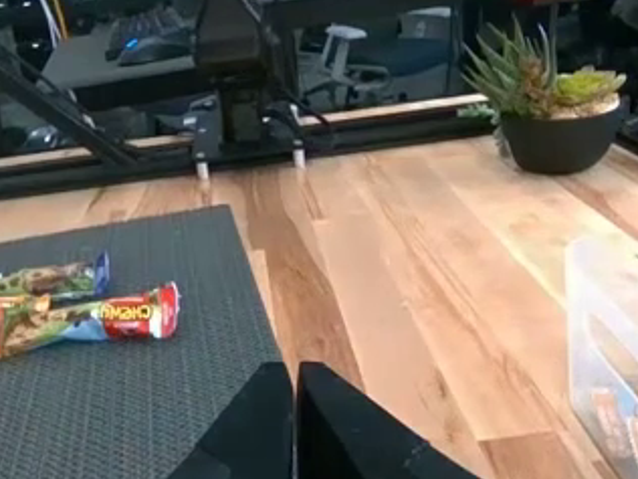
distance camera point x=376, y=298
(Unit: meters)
0.461 meters

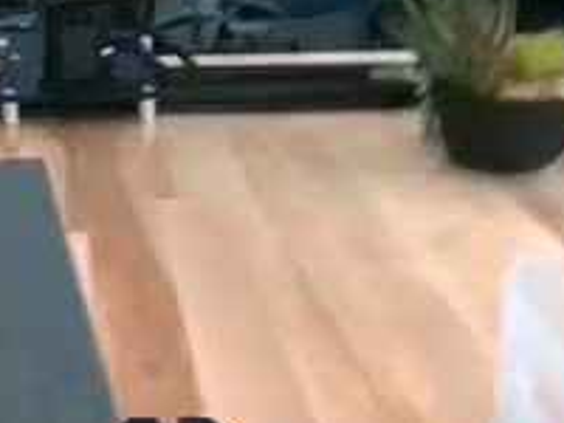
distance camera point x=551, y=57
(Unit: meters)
0.660 meters

